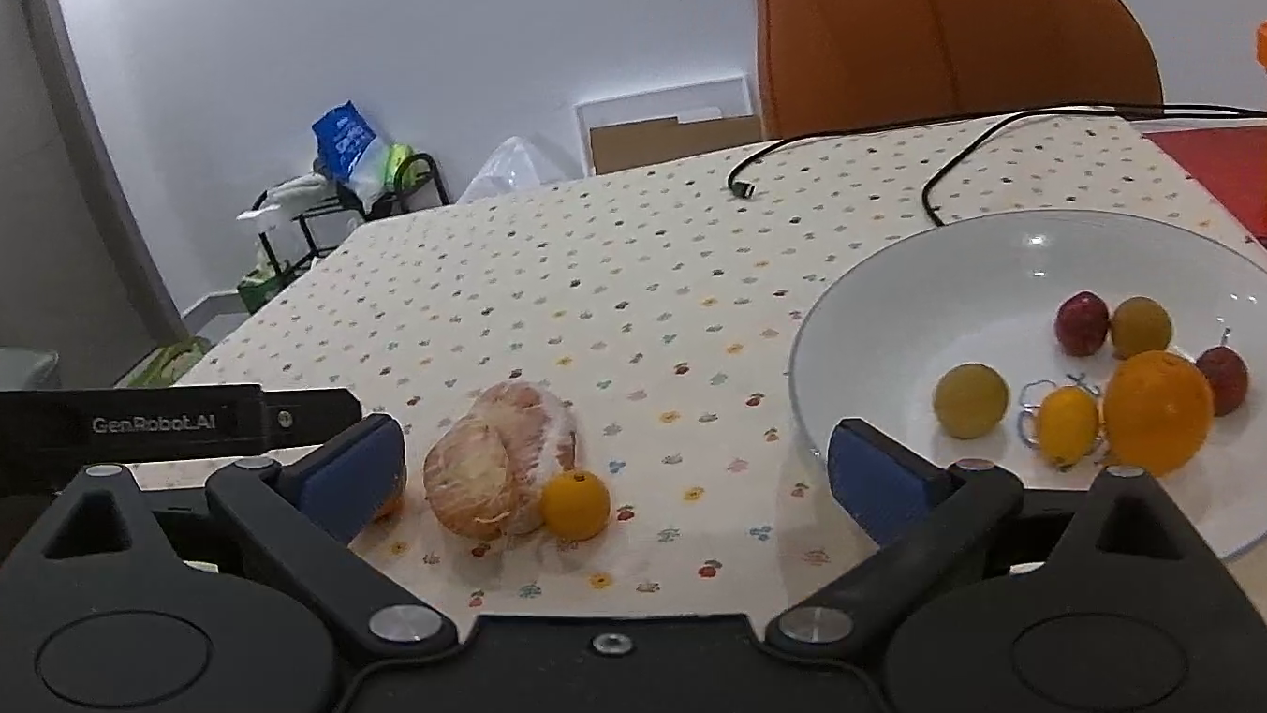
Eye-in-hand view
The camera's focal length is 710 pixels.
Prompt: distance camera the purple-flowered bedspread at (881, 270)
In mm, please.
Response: No purple-flowered bedspread in this image

Prompt: Give the pixel coordinates of a white plate.
Response: (891, 312)

Prompt: The small orange at (577, 505) width in mm?
Response: 26

